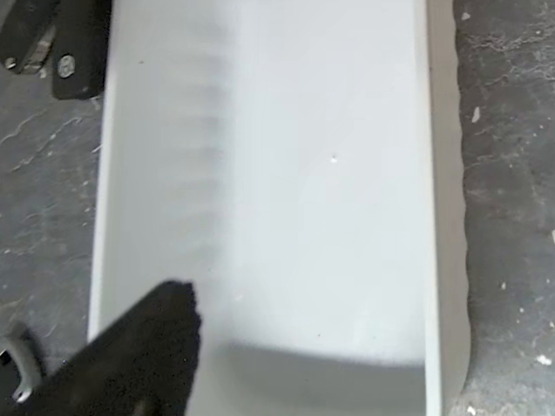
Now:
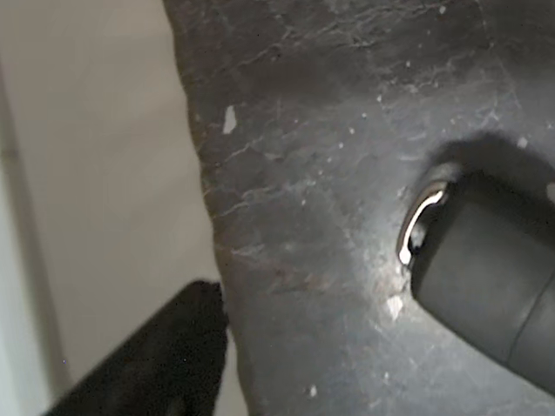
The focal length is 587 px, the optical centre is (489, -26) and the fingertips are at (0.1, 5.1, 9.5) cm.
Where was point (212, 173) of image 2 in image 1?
[464, 143]
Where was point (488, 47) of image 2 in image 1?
out of view
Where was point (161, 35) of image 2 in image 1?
[454, 61]
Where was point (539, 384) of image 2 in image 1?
out of view
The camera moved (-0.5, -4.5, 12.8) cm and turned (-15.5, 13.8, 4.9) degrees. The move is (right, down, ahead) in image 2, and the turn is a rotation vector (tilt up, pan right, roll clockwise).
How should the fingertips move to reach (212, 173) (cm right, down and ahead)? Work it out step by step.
Same point in image 1: (464, 143)
Lens distortion: small
Without the rotation = (464, 143) rotated by (15.5, -13.8, -4.9) degrees = (329, -10)
Disparity in y = -10 - 173 = -183 px
Pixels from centre = -10 - (-26) = 16 px
Depth = (focal length * move down - pixels from centre * move ahead) / disparity = (587 * (-4.5) - 16 * 12.8) / (-183) = (-2641.5 - 204.8) / (-183) = -2846.3 / (-183) = 15.6 cm
Right of the camera: about -7.3 cm
Down from the camera: about 4.9 cm
Offset = (right, down, depth) - fingertips = (-7.3, 4.9, 15.6) - (0.1, 5.1, 9.5) = (-7.4, -0.2, 6.1) cm
Would the fingertips close on that exact spot? no
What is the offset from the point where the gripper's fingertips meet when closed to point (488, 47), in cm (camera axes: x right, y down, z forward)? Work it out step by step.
Same point in image 1: out of view, so can't triangulate
Depth by eye: about 14.3 cm
Right of the camera = (x - centre x) * depth / focal length = (488 - 489) * 14.3 / 587 = 0.0 cm
Down from the camera = (y - centre y) * depth / focal length = (47 - (-26)) * 14.3 / 587 = 1.8 cm
Offset = (right, down, depth) - fingertips = (0.0, 1.8, 14.3) - (0.1, 5.1, 9.5) = (-0.1, -3.3, 4.8) cm
Would the fingertips close on that exact spot? no
